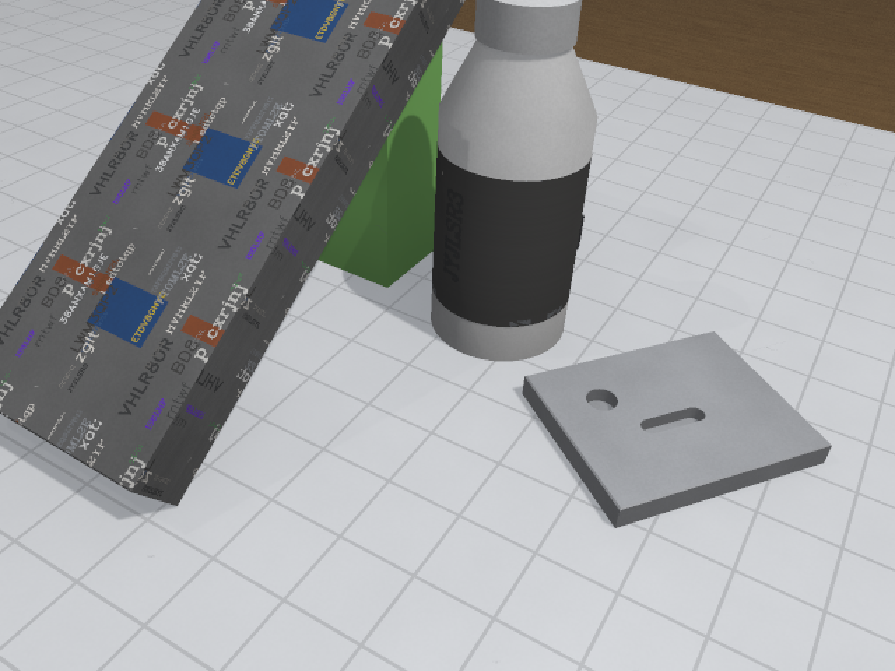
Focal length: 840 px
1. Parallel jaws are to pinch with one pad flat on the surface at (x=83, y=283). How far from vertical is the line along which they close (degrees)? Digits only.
35
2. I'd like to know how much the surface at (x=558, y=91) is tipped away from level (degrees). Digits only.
63
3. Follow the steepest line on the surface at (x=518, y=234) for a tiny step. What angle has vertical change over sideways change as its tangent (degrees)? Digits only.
90
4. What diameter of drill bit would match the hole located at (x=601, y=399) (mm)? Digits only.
10
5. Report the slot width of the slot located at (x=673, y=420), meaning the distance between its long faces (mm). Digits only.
6
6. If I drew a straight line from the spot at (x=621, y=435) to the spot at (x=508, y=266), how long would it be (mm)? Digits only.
63
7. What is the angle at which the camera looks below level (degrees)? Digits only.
38
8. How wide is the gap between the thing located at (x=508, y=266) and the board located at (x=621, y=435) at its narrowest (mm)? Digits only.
16
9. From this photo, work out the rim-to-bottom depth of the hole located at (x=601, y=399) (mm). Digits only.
5
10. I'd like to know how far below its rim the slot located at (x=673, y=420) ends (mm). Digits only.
5
